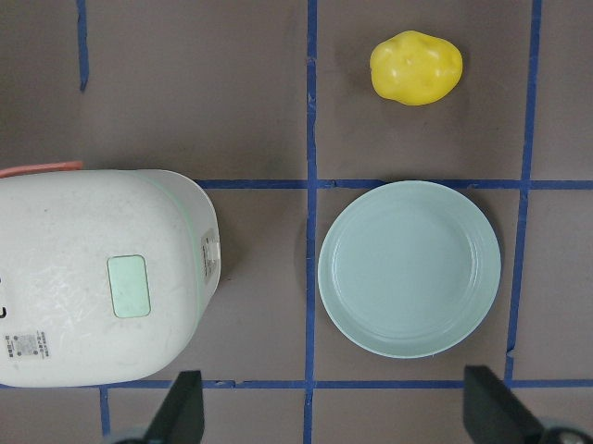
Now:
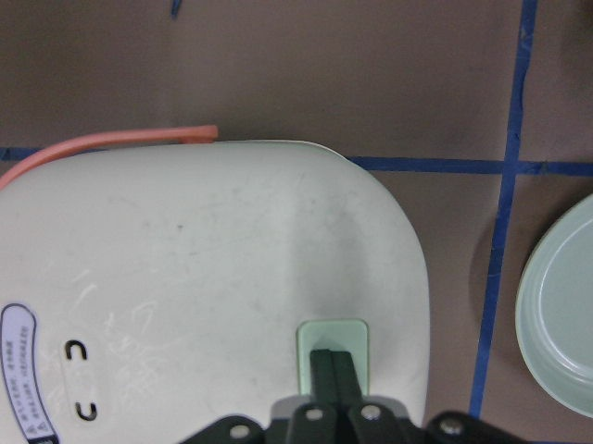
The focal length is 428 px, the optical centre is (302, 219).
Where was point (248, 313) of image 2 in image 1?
[81, 253]
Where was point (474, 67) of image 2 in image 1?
[281, 120]
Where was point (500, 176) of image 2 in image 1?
[306, 190]
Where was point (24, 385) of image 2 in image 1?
out of view
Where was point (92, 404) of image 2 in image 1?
[3, 308]
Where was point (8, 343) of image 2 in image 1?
out of view
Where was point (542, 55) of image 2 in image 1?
[323, 111]
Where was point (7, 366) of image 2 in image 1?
out of view
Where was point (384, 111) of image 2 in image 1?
[225, 149]
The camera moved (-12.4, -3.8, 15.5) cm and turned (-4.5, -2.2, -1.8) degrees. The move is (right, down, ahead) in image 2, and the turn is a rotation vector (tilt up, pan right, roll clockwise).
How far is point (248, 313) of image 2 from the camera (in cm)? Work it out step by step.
In image 1: (81, 253)
Lens distortion: small
With the camera's turn undone = (81, 253) rotated by (4.5, 2.2, 1.8) degrees = (102, 212)
Shift in x = 102 - 248 = -146 px
Pixels from centre = 102 - 302 = -200 px
Depth = (focal length · move right - pixels from centre · move ahead) / shift = (428 · (-12.4) - (-200) · 15.5) / (-146) = (-5307.2 - (-3100)) / (-146) = -2207.2 / (-146) = 15.1 cm
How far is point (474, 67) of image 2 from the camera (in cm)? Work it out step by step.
In image 1: (281, 120)
Lens distortion: small
With the camera's turn undone = (281, 120) rotated by (4.5, 2.2, 1.8) degrees = (301, 84)
Shift in x = 301 - 474 = -173 px
Pixels from centre = 301 - 302 = -1 px
Depth = (focal length · move right - pixels from centre · move ahead) / shift = (428 · (-12.4) - (-1) · 15.5) / (-173) = (-5307.2 - (-15.5)) / (-173) = -5291.7 / (-173) = 30.6 cm
